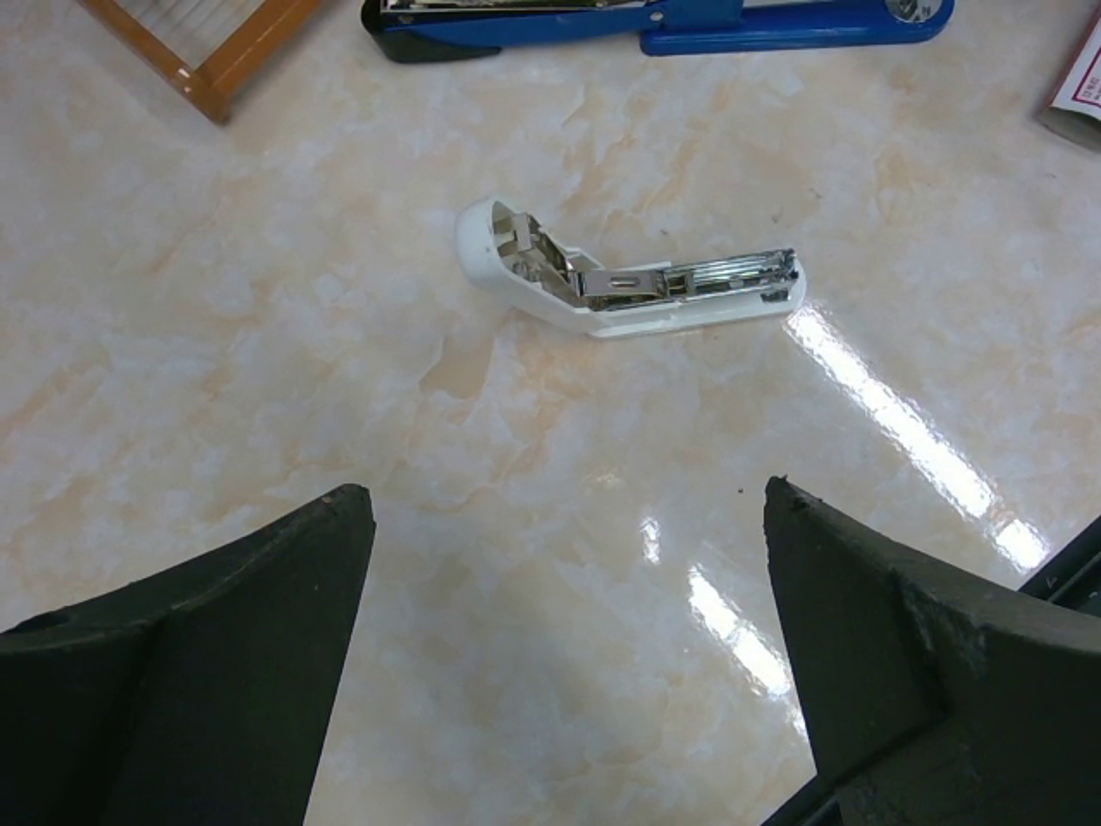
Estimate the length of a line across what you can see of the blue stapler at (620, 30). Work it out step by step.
True span ≈ 27.9 cm
Edges: (370, 30), (938, 30)
Apparent span = 938 - 370 = 568 px
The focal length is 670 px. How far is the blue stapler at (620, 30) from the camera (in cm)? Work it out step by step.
Distance from the camera = focal length · true span / apparent span = 670 · 27.9 / 568 = 32.9 cm
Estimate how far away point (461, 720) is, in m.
0.303
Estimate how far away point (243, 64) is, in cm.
33.0
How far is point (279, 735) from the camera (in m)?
0.103
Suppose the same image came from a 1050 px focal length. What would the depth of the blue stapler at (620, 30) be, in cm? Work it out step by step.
Distance from the camera = focal length · true span / apparent span = 1050 · 27.9 / 568 = 51.6 cm
